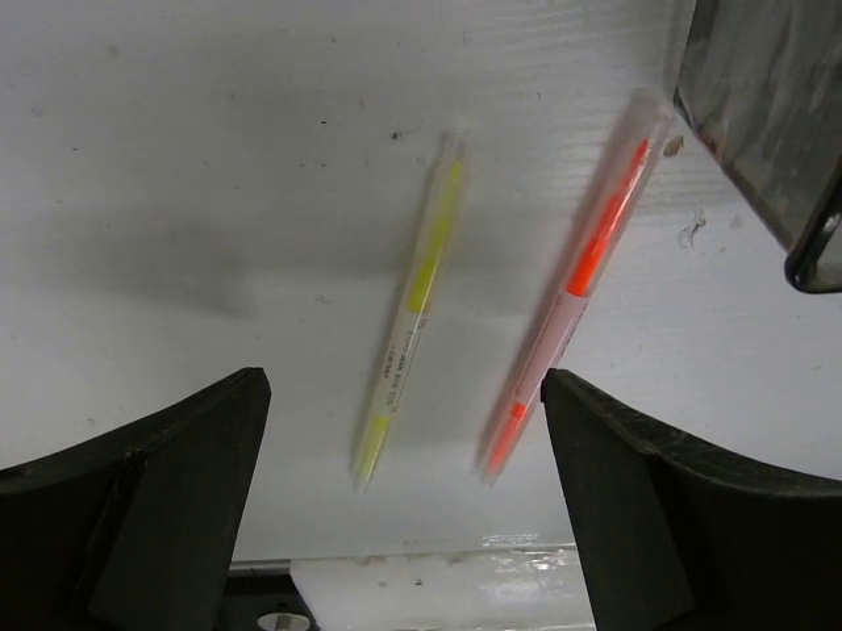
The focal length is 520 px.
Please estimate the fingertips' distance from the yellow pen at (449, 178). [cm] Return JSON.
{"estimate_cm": 5.7}
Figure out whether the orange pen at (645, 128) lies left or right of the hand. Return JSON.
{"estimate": "right"}
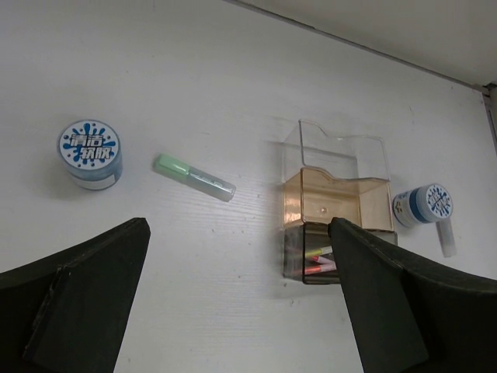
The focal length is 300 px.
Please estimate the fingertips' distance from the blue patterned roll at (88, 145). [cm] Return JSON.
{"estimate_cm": 25.6}
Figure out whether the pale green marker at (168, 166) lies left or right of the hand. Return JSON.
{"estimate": "left"}
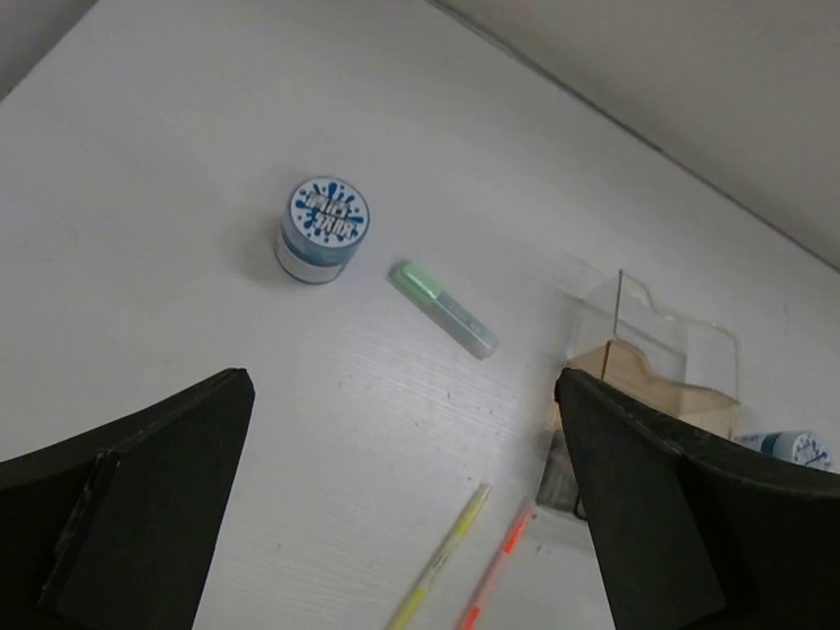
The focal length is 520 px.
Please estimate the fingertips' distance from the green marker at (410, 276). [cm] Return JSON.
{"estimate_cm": 31.5}
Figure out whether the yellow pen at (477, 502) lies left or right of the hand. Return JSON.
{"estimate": "right"}
